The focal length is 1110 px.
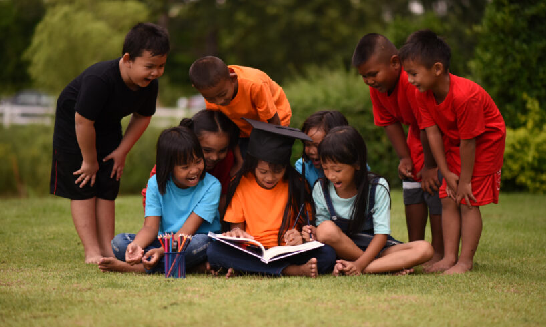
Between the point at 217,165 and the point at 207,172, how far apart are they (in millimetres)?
552

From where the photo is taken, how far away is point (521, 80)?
57.6ft

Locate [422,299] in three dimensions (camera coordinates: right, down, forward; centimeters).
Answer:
(80, 73, 593)

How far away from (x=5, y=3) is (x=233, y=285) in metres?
57.0

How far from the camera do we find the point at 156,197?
8.01 meters

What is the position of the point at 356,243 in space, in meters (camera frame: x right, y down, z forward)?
(0.60, 0.58, 8.09)

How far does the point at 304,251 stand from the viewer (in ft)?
24.5

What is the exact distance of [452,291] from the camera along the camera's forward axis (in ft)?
21.1

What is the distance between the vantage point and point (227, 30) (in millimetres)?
50812

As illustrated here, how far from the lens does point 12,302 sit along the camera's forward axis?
573 centimetres

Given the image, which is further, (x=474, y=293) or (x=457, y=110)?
(x=457, y=110)

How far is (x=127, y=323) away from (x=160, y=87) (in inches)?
2300

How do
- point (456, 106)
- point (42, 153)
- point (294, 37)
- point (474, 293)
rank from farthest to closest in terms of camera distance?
point (294, 37), point (42, 153), point (456, 106), point (474, 293)

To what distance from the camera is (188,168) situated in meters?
7.86

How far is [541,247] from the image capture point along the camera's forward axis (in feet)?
31.6

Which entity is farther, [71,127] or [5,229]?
[5,229]

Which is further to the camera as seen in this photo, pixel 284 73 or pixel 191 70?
pixel 284 73

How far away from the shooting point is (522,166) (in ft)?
57.4

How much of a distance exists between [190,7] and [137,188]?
1159 inches

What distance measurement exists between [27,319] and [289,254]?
7.31 feet

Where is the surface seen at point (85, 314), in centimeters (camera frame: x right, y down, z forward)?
(-90, 72, 533)

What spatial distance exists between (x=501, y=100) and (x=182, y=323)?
1373cm

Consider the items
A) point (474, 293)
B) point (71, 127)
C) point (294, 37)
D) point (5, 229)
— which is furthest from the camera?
point (294, 37)
